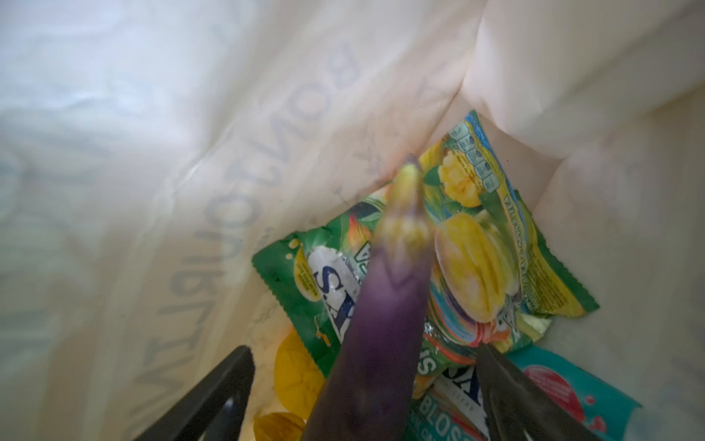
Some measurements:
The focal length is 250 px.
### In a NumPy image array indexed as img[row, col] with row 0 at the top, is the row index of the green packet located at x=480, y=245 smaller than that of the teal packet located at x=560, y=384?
Yes

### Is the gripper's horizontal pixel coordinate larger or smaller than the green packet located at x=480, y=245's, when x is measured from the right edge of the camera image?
Larger

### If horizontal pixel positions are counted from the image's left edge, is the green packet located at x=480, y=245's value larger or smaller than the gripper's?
Larger

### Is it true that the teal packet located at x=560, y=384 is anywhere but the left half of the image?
Yes

